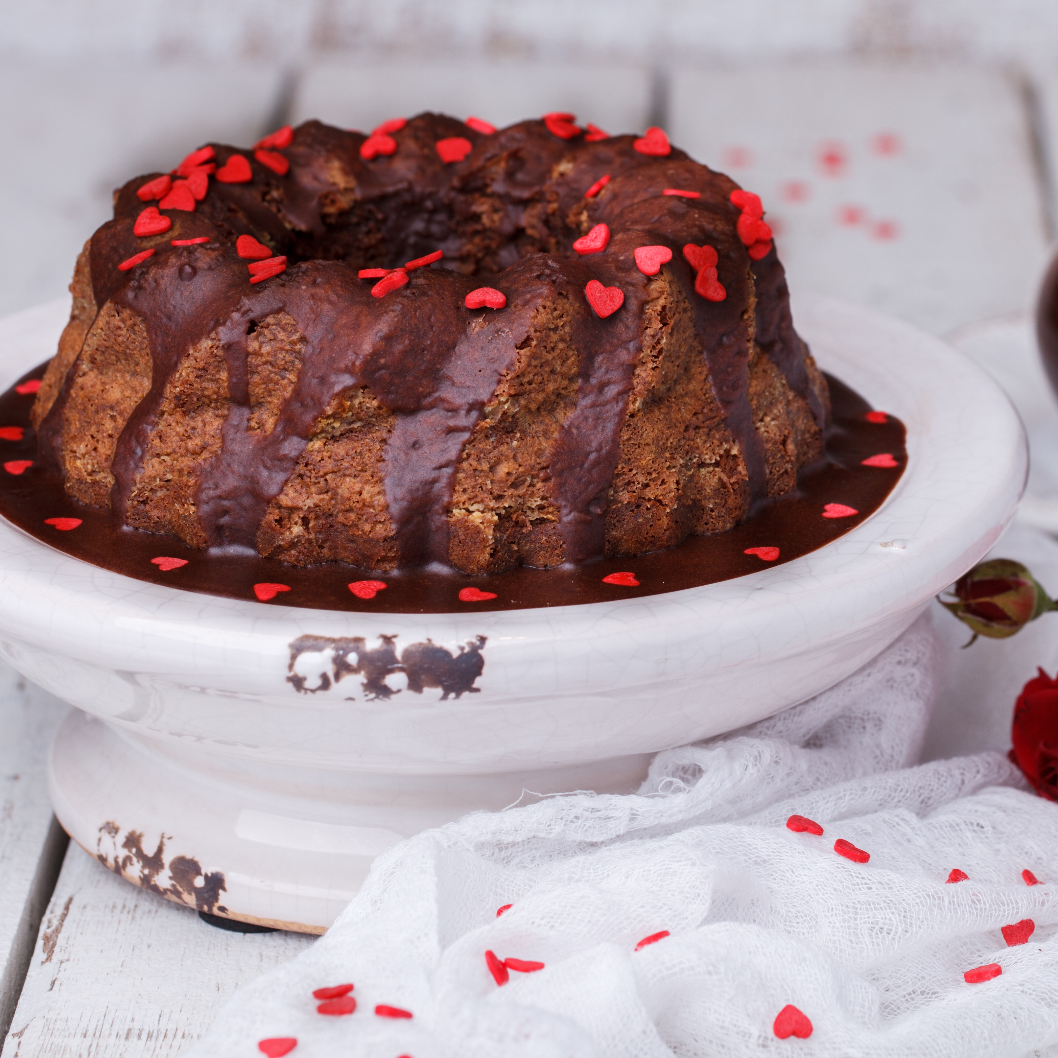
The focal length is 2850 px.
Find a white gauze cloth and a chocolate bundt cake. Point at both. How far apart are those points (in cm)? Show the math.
White gauze cloth: pixel (757, 904), depth ≈ 69.3 cm
Chocolate bundt cake: pixel (435, 347), depth ≈ 69.0 cm
Gap in the image plane ≈ 15.6 cm
Depth gap = 69.3 - 69.0 = 0.3 cm
Straight-line distance = sqrt(gap in the image plane^2 + depth gap^2) = sqrt(15.6^2 + 0.3^2) = 15.6 cm
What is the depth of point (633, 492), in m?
0.708
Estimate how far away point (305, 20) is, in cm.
141.1
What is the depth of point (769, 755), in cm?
72.1
